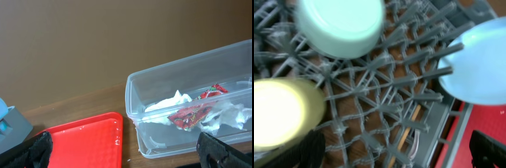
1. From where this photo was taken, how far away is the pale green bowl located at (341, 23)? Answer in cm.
17.3 centimeters
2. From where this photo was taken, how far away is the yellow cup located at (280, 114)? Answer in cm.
12.2 centimeters
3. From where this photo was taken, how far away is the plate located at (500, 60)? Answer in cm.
25.2 centimeters
